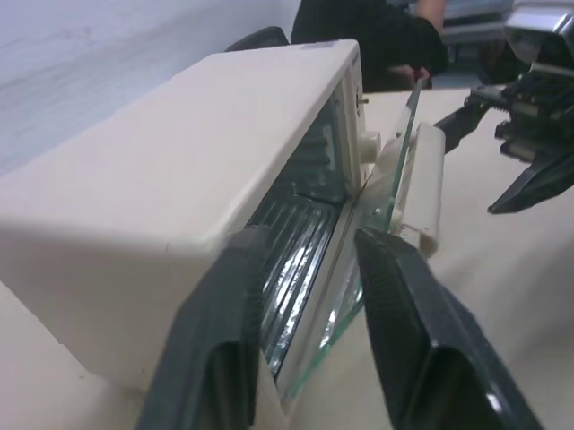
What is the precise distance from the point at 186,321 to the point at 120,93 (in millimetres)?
688

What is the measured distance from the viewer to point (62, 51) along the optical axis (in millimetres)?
542

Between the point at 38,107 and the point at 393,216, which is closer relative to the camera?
the point at 393,216

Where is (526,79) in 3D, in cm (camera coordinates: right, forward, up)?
(16.4, 24.0, 9.5)

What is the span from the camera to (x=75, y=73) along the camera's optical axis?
1.851 ft

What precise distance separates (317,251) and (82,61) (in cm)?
51.8

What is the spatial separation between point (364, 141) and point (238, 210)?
0.905ft

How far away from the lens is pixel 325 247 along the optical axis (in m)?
0.343

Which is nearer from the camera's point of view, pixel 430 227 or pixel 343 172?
pixel 430 227

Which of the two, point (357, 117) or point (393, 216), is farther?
point (357, 117)

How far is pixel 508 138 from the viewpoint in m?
0.252

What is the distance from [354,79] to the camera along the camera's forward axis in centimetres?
33.5

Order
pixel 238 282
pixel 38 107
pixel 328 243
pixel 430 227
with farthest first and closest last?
pixel 38 107 > pixel 328 243 > pixel 430 227 > pixel 238 282

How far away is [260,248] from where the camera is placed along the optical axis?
8.3 centimetres

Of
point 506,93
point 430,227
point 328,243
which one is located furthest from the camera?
point 328,243

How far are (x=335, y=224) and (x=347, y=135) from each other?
0.091 m

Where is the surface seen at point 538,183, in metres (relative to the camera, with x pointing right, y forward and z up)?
(0.151, 0.211, 0.020)

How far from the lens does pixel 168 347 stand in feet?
0.201

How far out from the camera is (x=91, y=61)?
1.920ft

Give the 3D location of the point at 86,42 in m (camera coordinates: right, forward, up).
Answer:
(-0.328, 0.572, 0.286)

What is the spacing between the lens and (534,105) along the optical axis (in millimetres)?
229

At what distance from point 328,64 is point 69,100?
468 millimetres

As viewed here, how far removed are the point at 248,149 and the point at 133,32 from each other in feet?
2.011
